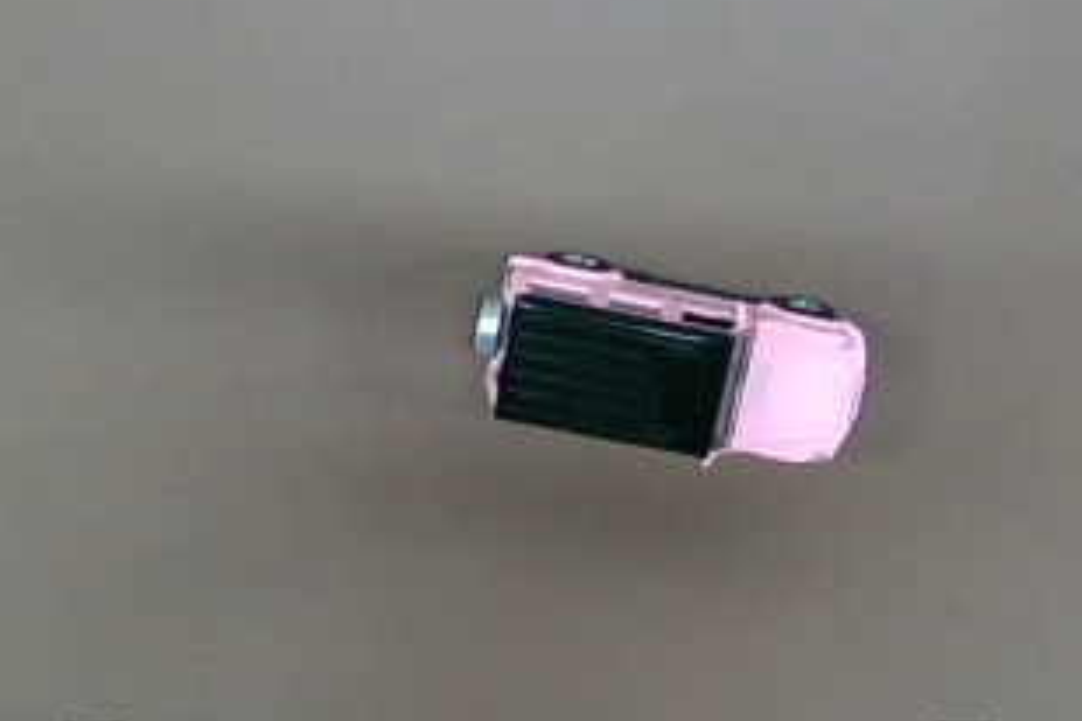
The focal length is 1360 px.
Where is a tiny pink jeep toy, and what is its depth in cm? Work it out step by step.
Position in the image: (614, 355)
Endpoints: (478, 324), (859, 401)
Span in pixels = √((859 - 478)² + (401 - 324)²) = 389 px
Physical span ≈ 12.9 cm
Depth = focal length × physical span / span in pixels = 1360 × 12.9 / 389 = 45.1 cm
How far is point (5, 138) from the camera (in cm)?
46.7
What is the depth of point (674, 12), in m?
0.457
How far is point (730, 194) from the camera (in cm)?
46.8
